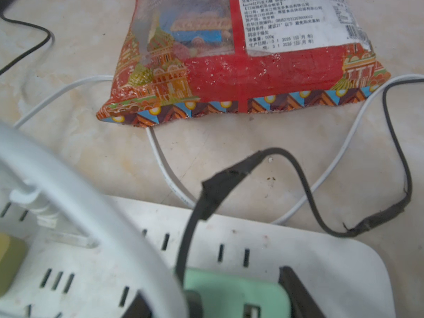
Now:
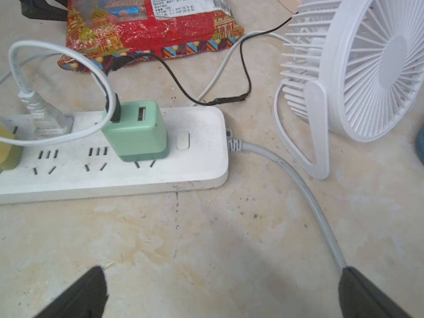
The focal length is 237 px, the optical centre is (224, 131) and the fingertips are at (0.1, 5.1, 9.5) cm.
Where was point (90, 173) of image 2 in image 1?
out of view
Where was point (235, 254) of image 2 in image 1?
out of view
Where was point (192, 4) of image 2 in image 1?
[311, 32]
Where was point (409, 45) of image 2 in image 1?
out of view
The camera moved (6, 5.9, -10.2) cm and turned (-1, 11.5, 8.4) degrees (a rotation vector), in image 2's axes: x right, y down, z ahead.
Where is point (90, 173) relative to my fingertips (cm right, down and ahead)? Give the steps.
Match in image 1: out of view, so can't triangulate
Depth by eye: about 19.1 cm
Right of the camera: about -10.8 cm
Down from the camera: about 3.2 cm
From the fingertips = (right, down, depth) - fingertips = (-10.8, 3.2, 19.1) - (0.1, 5.1, 9.5) = (-10.9, -1.9, 9.6) cm
Would the fingertips close on that exact spot? no
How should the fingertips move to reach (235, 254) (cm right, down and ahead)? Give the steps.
Match in image 1: out of view, so can't triangulate
Depth by eye: about 19.3 cm
Right of the camera: about 0.9 cm
Down from the camera: about 9.3 cm
From the fingertips = (right, down, depth) - fingertips = (0.9, 9.3, 19.3) - (0.1, 5.1, 9.5) = (0.8, 4.2, 9.8) cm
Would the fingertips close on that exact spot? no
